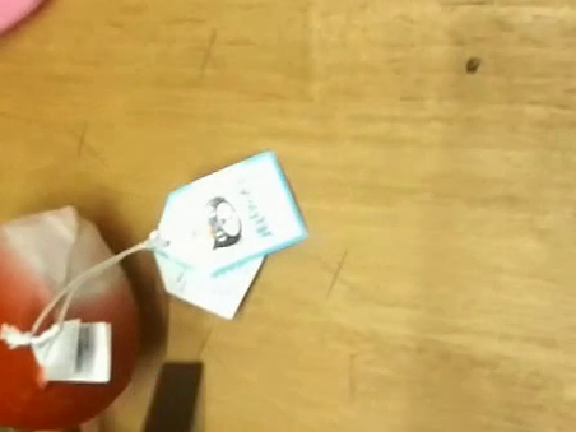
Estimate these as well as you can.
Find the distance between the point at (324, 272) and the camera. Use a full sentence. The point at (324, 272) has a depth from the camera of 0.322 meters.
Now find how far the point at (482, 185) is from the point at (10, 80). Use a full sentence. Measured point to point, the point at (10, 80) and the point at (482, 185) are 0.188 meters apart.
Tell me the distance from the camera to the point at (10, 80). Use a full sentence. Measured from the camera, the point at (10, 80) is 0.363 meters away.
